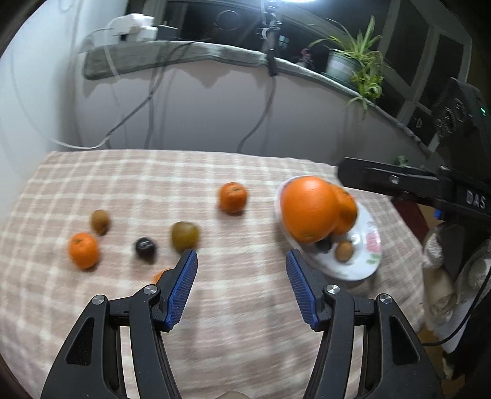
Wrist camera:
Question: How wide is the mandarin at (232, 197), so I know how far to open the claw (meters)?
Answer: 0.036 m

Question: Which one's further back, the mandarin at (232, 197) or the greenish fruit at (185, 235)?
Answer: The mandarin

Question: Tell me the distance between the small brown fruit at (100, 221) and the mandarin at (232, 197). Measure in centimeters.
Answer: 15.9 cm

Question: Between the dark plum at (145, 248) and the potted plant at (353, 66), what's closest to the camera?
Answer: The dark plum

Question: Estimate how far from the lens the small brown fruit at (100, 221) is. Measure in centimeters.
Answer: 16.4 cm

